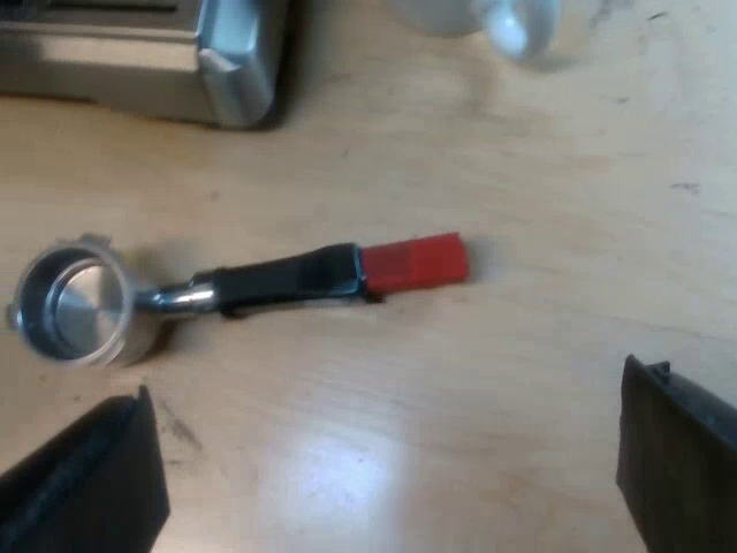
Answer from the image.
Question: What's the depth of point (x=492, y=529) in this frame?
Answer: 31.2 cm

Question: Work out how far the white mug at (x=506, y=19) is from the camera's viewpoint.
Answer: 34.3 cm

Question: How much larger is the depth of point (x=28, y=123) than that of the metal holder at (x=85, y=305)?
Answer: 5.5 cm

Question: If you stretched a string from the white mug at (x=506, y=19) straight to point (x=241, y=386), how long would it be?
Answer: 21.9 cm

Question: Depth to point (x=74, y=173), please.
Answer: 37.9 cm

